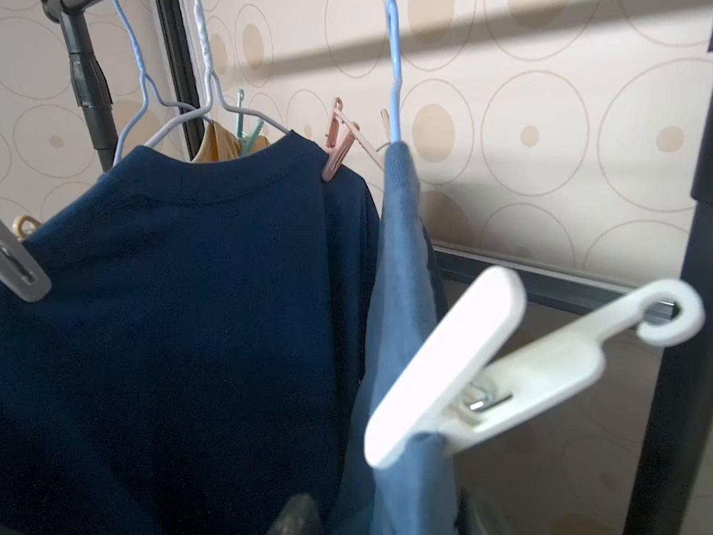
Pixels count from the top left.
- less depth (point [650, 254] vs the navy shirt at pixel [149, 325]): The navy shirt at pixel [149, 325]
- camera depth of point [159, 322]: 11 in
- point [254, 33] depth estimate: 25 in
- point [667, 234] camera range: 13 in
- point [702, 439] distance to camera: 6 in
